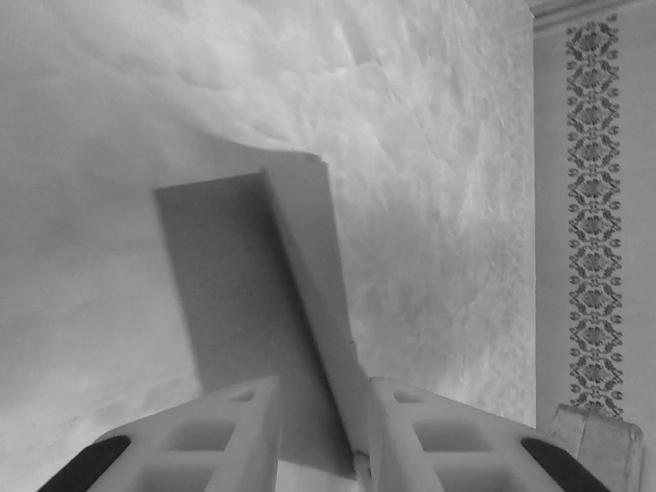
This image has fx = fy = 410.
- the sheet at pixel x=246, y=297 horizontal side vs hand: Left
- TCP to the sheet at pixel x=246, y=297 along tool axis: 7.5 centimetres
